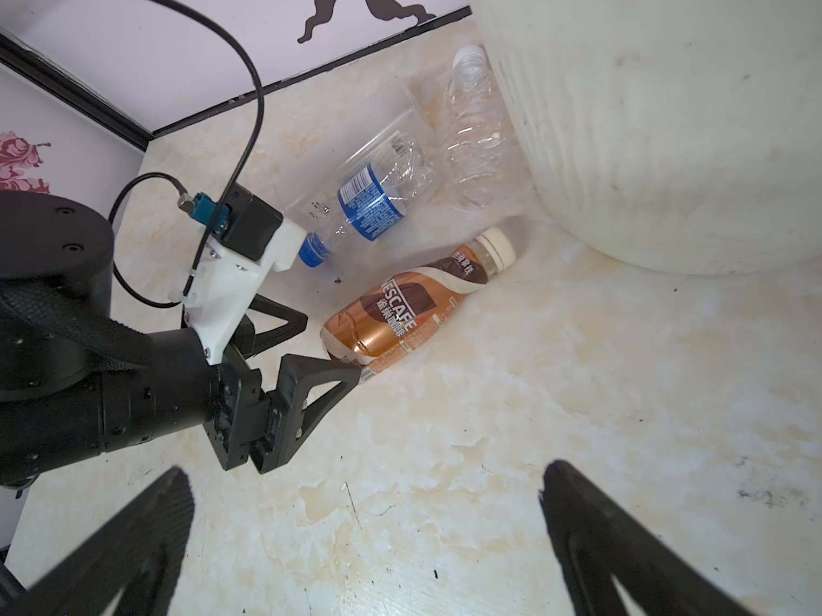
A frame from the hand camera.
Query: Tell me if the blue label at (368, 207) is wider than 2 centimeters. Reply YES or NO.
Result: YES
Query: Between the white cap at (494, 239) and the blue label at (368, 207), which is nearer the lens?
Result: the white cap
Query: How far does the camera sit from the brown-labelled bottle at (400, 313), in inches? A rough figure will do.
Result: 11 inches
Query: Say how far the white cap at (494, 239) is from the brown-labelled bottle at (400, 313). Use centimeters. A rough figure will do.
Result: 9 centimeters
